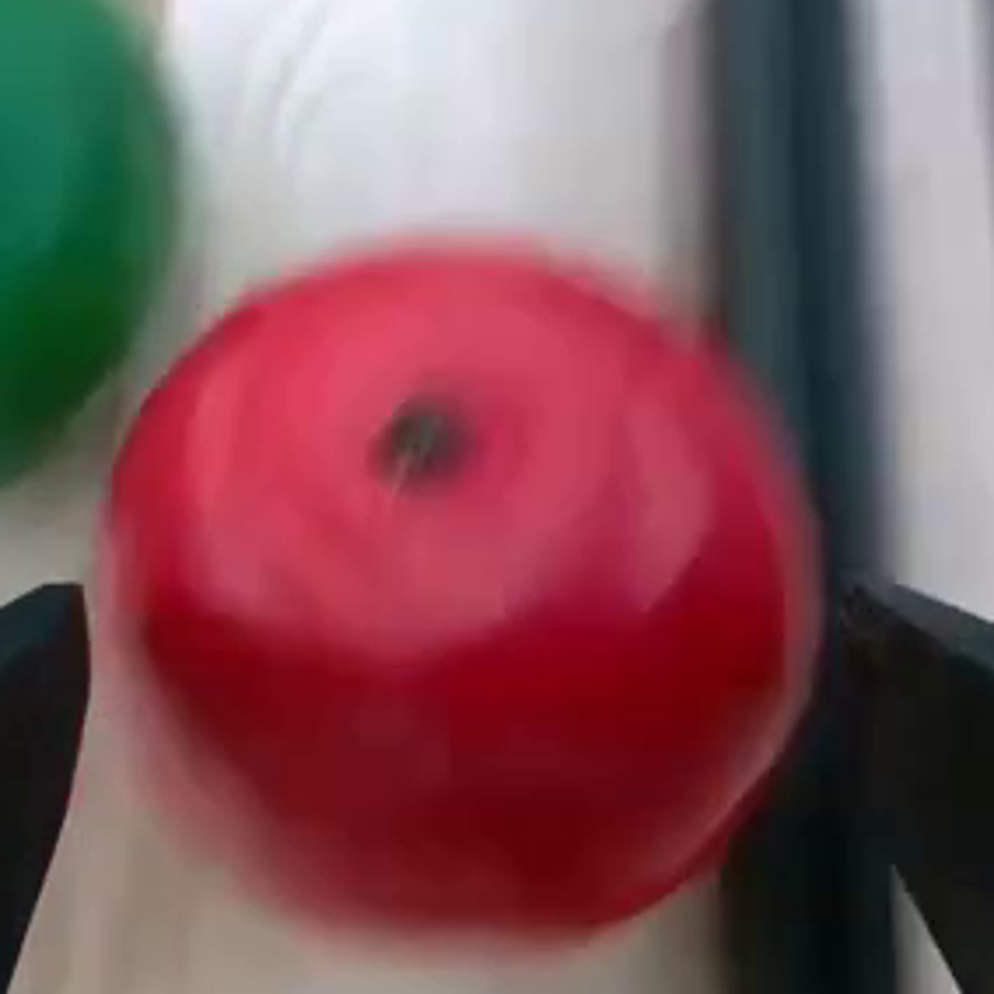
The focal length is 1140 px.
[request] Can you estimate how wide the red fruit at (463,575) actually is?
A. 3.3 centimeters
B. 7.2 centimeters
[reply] B
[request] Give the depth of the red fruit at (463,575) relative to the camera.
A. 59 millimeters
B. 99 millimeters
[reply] B
